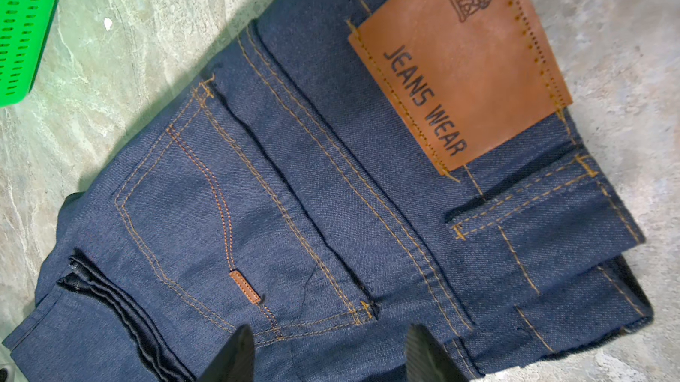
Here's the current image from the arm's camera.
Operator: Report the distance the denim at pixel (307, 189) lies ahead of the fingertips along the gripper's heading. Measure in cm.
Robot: Approximately 7.2cm.
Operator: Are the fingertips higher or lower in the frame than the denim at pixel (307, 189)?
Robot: Lower.
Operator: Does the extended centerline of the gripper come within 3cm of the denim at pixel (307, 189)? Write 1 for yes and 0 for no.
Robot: 1
